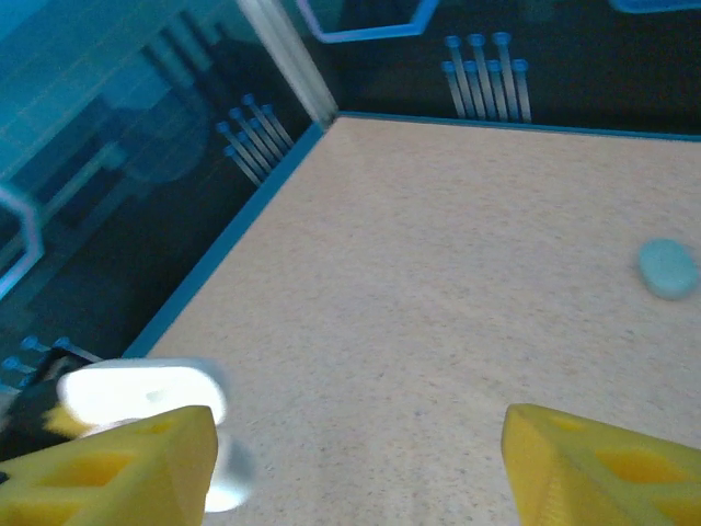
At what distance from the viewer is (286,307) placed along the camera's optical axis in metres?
0.626

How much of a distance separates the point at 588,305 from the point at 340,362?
28.5 centimetres

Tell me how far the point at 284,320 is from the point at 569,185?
416 mm

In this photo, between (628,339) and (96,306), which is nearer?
(628,339)

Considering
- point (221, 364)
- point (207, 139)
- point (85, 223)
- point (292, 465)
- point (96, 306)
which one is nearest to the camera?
point (292, 465)

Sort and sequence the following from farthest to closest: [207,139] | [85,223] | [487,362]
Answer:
[207,139] → [85,223] → [487,362]

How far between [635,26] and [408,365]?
440mm

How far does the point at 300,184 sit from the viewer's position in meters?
0.789

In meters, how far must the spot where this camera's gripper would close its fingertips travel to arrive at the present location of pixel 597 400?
0.377

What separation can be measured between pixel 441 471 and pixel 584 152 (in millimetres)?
426

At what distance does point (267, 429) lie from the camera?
523 millimetres

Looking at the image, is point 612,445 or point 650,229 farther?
point 650,229

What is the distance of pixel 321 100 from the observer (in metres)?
0.881

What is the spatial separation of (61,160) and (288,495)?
557mm

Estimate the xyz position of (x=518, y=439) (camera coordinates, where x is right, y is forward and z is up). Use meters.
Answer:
(0.033, 0.084, -0.034)

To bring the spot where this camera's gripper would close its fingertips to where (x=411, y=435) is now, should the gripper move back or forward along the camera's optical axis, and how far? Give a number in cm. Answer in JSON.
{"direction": "forward", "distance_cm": 34.9}

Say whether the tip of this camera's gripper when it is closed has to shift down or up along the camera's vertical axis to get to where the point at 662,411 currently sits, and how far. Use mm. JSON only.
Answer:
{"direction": "down", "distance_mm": 88}

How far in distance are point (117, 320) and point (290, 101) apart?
1.724ft

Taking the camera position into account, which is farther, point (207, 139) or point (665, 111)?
point (207, 139)

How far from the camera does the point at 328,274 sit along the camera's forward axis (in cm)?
62.6

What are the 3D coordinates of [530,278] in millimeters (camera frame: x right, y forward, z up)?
(201, 482, -13)

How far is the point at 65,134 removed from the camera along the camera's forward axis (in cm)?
61.0

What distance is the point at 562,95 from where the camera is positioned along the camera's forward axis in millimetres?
567

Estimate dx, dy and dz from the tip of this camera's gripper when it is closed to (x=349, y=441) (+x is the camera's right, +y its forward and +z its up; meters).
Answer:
(-0.004, 0.374, -0.155)

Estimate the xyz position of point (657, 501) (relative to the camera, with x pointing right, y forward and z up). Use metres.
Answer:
(0.040, 0.056, -0.031)

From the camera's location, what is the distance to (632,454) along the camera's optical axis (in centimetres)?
6.9

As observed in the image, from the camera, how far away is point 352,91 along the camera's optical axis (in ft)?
2.717
